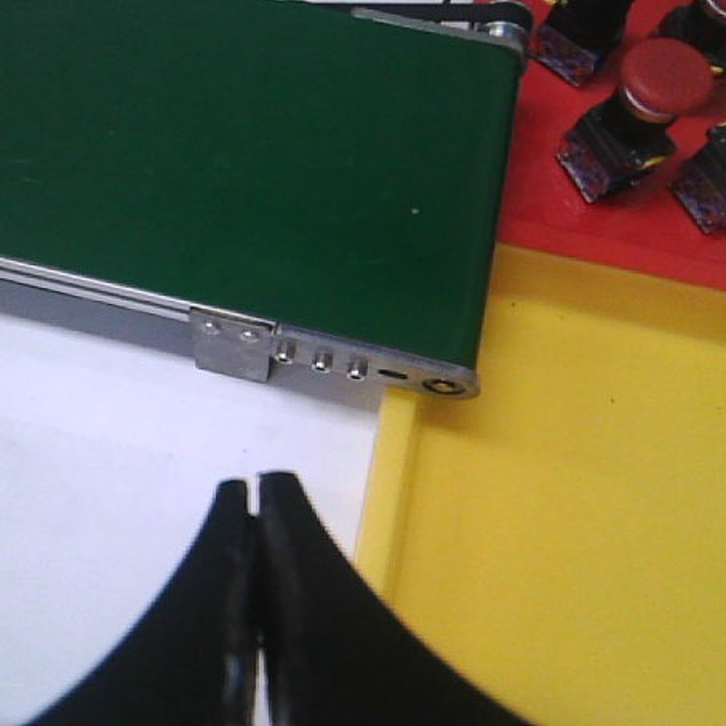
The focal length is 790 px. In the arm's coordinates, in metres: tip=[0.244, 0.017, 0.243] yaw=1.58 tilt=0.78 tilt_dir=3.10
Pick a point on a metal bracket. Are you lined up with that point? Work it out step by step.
Metal bracket: pixel (229, 343)
Going straight down, the gripper lands at: (245, 629)
Gap right in the image ≈ -0.006 m
Gap up in the image ≈ 0.105 m
Image right, in the arm's axes = (cos(yaw), sin(yaw)) = (cos(1.58), sin(1.58)) = (-0.009, 1.000)
Image up, in the arm's axes = (-sin(yaw), cos(yaw)) = (-1.000, -0.009)
Move = gap right · image right + gap up · image up = -0.006 · (-0.009, 1.000) + 0.105 · (-1.000, -0.009) = (-0.105, -0.007) m
New position = tip + move = (0.244, 0.017) + (-0.105, -0.007) = (0.139, 0.010) m
Distance to move = √((-0.105)² + (-0.007)²) = 0.105 m
Lined up (within 0.02 m)? 0.105 ≥ 0.02, so no
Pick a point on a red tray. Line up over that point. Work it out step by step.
Red tray: pixel (642, 231)
Going straight down, the gripper lands at: (245, 629)
Gap right in the image ≈ 0.197 m
Gap up in the image ≈ 0.179 m
Image right, in the arm's axes = (cos(yaw), sin(yaw)) = (cos(1.58), sin(1.58)) = (-0.009, 1.000)
Image up, in the arm's axes = (-sin(yaw), cos(yaw)) = (-1.000, -0.009)
Move = gap right · image right + gap up · image up = 0.197 · (-0.009, 1.000) + 0.179 · (-1.000, -0.009) = (-0.181, 0.195) m
New position = tip + move = (0.244, 0.017) + (-0.181, 0.195) = (0.063, 0.212) m
Distance to move = √((-0.181)² + 0.195²) = 0.266 m
Lined up before the move (within 0.02 m)? 0.266 ≥ 0.02, so no
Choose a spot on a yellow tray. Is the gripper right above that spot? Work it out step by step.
Yellow tray: pixel (566, 522)
Going straight down, the gripper lands at: (245, 629)
Gap right in the image ≈ 0.137 m
Gap up in the image ≈ 0.041 m
Image right, in the arm's axes = (cos(yaw), sin(yaw)) = (cos(1.58), sin(1.58)) = (-0.009, 1.000)
Image up, in the arm's axes = (-sin(yaw), cos(yaw)) = (-1.000, -0.009)
Move = gap right · image right + gap up · image up = 0.137 · (-0.009, 1.000) + 0.041 · (-1.000, -0.009) = (-0.042, 0.137) m
New position = tip + move = (0.244, 0.017) + (-0.042, 0.137) = (0.202, 0.154) m
Distance to move = √((-0.042)² + 0.137²) = 0.143 m
Lined up (within 0.02 m)? 0.143 ≥ 0.02, so no
